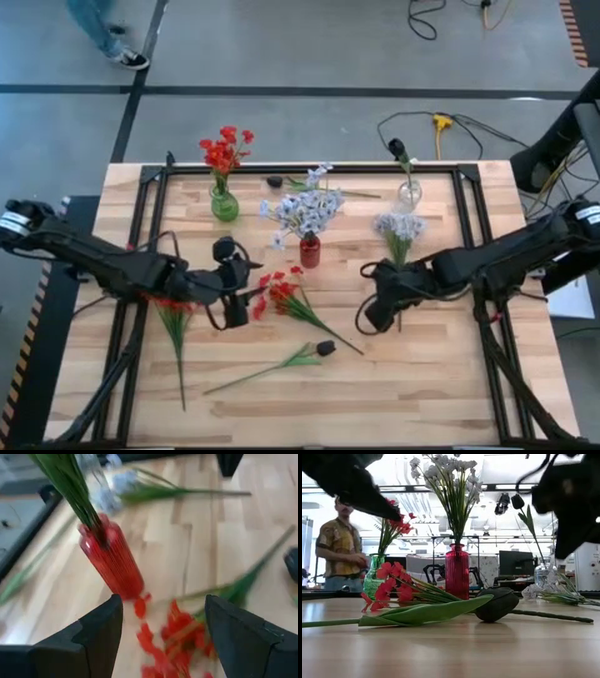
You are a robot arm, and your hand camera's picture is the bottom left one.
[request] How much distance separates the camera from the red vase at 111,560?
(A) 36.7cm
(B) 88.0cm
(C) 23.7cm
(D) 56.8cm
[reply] C
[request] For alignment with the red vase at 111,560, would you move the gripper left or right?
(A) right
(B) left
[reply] B
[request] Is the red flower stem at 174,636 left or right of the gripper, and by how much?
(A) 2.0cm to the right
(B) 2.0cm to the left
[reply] A
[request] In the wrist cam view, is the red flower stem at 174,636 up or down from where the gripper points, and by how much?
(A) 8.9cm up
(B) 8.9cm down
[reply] B
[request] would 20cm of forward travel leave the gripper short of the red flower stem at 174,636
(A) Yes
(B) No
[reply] B
